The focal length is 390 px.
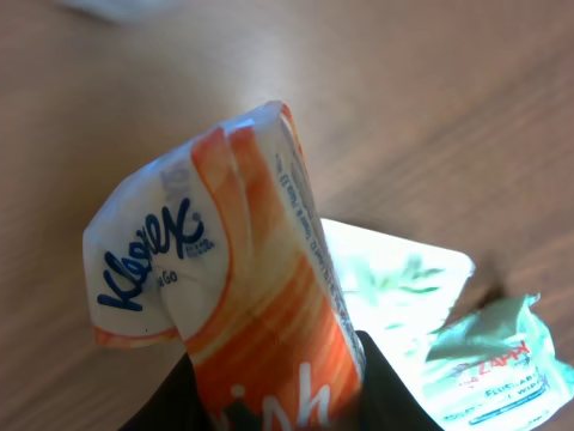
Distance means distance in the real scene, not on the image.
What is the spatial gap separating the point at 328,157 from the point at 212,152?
152 millimetres

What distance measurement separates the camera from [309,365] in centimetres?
6.5

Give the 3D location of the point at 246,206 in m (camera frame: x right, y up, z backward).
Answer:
(-0.007, 0.002, -0.066)

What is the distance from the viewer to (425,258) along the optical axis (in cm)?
23.7

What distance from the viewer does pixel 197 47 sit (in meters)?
0.192

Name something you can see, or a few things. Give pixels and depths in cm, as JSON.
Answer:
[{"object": "tube", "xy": [400, 281], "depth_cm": 23.5}, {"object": "wipes", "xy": [501, 358], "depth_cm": 22.7}]

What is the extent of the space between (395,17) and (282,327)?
19.7 centimetres

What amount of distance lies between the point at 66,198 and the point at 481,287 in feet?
0.817

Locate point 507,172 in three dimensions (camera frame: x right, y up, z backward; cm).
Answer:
(13.3, 2.6, -23.7)

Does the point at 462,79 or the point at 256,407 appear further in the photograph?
the point at 462,79

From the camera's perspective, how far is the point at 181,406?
0.060 metres

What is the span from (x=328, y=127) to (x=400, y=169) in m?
0.049

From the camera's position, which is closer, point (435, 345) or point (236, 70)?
point (236, 70)

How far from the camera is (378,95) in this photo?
0.213 meters

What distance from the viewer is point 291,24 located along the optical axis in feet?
0.650

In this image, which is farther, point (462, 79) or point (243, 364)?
point (462, 79)

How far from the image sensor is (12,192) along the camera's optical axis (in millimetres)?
190

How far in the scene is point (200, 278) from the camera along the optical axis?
6.7 centimetres
